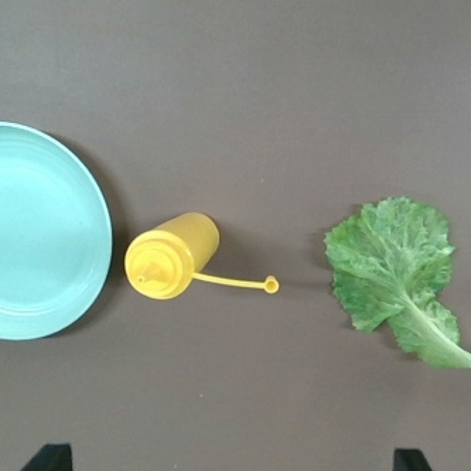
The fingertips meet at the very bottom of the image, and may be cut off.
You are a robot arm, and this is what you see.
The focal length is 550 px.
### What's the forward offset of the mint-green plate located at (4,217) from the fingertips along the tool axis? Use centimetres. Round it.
36cm more.

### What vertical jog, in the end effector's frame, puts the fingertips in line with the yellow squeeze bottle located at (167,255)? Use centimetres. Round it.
It's 4cm up.

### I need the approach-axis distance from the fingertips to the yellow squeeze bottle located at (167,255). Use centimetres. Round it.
20cm along the approach axis.

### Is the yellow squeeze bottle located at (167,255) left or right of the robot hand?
Pretty sure it's left.

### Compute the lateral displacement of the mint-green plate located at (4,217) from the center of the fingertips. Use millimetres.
About 238mm to the left.

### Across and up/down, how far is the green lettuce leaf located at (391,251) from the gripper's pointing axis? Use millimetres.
Shift 118mm to the right and 31mm up.

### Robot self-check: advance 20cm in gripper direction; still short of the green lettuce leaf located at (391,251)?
yes

